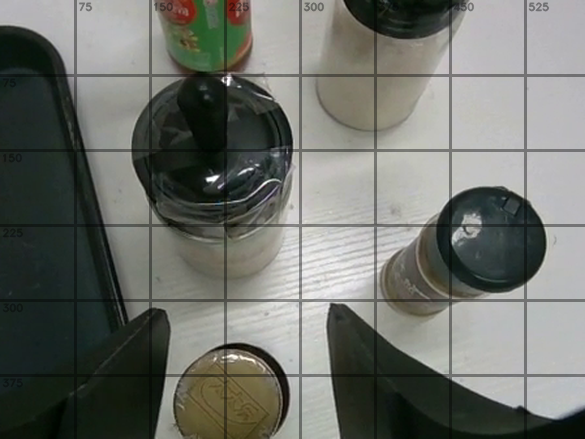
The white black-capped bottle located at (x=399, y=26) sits 0.230 metres from the camera.
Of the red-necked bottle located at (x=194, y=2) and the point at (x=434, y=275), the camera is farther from the red-necked bottle located at (x=194, y=2).
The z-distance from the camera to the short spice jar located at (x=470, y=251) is 0.190 metres.
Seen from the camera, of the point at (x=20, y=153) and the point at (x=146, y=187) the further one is the point at (x=20, y=153).
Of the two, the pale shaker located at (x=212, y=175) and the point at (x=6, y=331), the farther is the point at (x=6, y=331).
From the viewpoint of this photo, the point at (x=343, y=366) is 0.120 metres away.
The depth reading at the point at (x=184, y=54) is 0.296 metres.
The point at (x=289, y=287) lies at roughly 0.290 metres from the camera.
